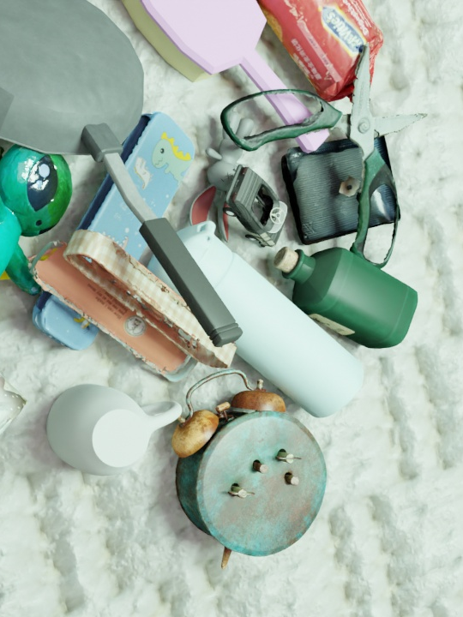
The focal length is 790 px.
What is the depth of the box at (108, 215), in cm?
64.5
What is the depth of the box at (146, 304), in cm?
62.0
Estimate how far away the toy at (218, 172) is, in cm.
69.5
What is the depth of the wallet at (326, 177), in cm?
73.6
